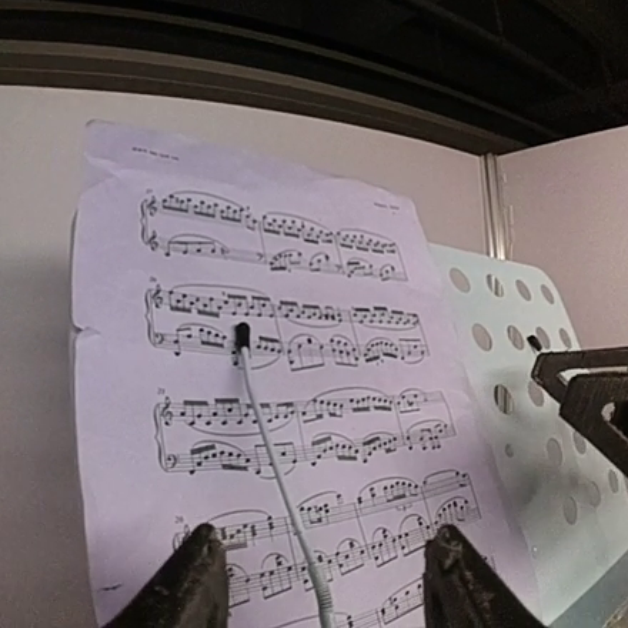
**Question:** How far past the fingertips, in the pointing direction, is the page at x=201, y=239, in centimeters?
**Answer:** 14.0 centimeters

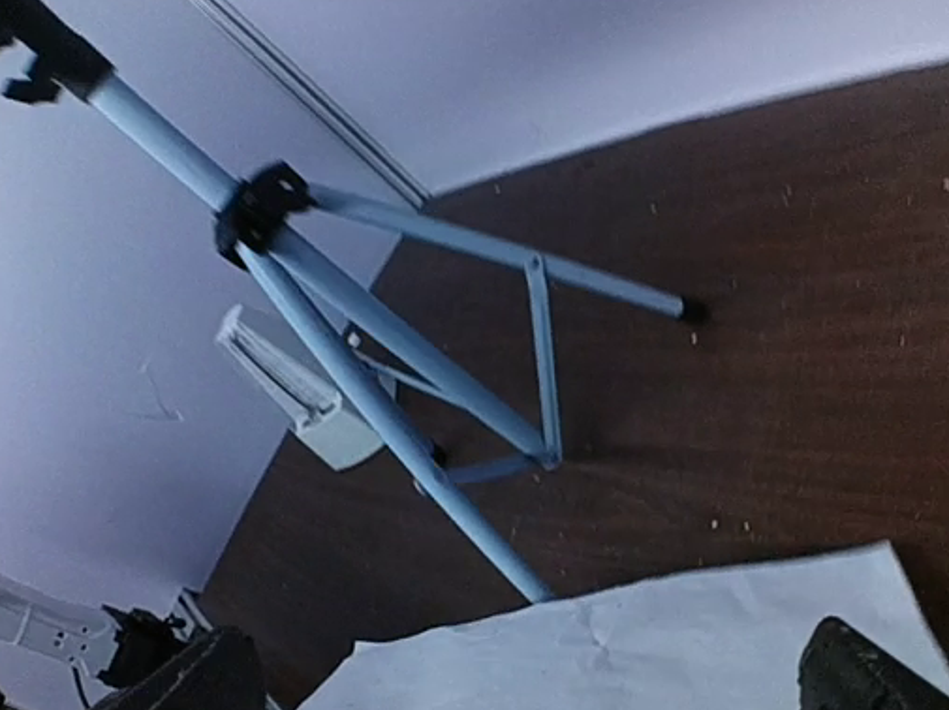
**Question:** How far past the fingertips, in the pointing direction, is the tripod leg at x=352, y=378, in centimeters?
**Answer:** 20.8 centimeters

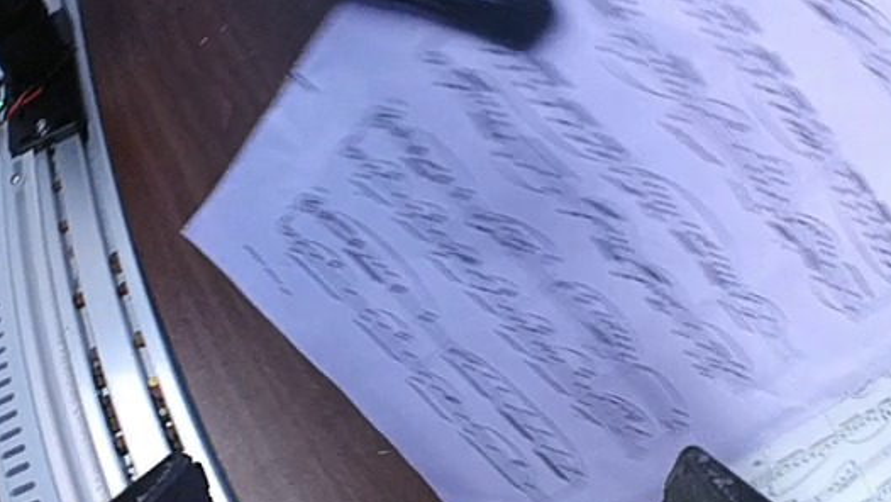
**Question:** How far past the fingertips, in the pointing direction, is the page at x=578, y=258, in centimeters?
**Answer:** 7.5 centimeters

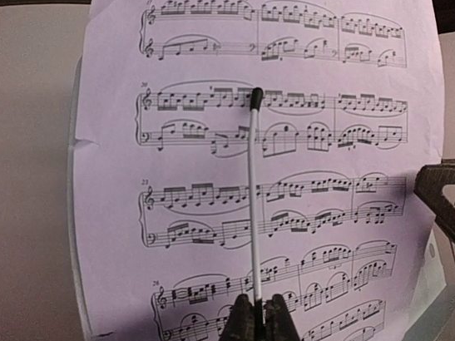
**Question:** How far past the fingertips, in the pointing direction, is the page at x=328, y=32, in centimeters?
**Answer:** 9.6 centimeters

